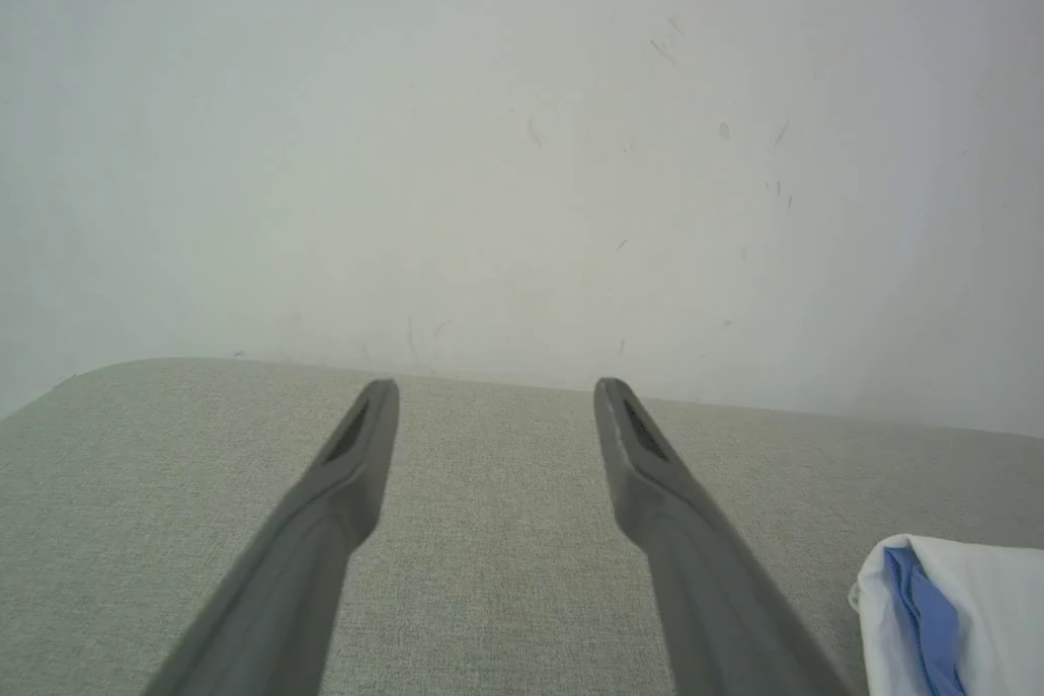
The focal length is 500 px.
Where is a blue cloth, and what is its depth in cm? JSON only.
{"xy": [929, 616], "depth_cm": 19.3}
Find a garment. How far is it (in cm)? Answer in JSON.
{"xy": [1032, 611], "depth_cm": 19.5}
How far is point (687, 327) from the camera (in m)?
0.607
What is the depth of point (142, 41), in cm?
46.9
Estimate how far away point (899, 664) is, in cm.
19.1
